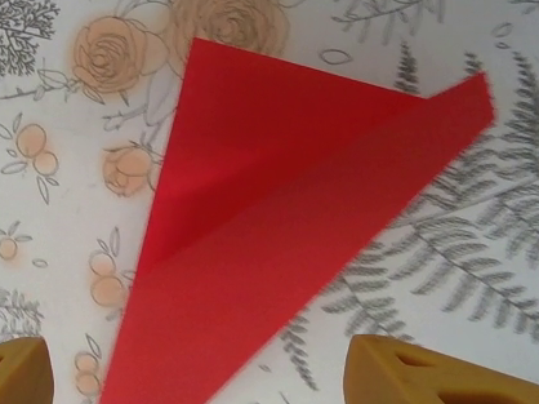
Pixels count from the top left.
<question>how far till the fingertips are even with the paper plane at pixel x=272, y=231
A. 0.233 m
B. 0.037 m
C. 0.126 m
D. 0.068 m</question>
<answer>D. 0.068 m</answer>
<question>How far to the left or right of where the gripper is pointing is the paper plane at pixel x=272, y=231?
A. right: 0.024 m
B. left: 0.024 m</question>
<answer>A. right: 0.024 m</answer>
